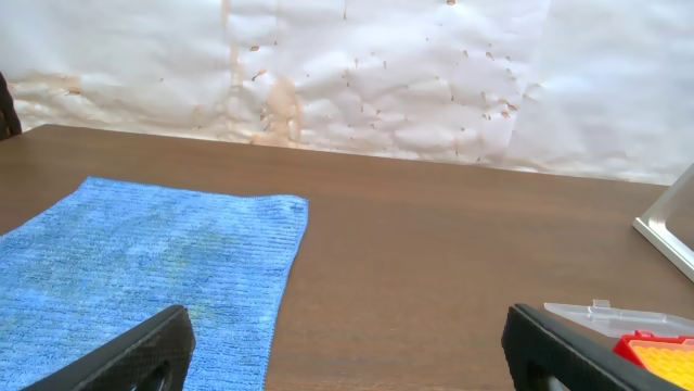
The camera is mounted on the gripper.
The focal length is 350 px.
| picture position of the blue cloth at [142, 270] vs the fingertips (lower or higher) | higher |
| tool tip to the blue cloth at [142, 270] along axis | 18.4 cm |
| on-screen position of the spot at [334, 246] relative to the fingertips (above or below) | above |
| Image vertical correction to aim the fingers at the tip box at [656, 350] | down |
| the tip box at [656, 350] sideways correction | right 20.7 cm |
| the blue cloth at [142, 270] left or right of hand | left |
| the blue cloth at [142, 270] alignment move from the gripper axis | left 20.1 cm, then down 13.8 cm |
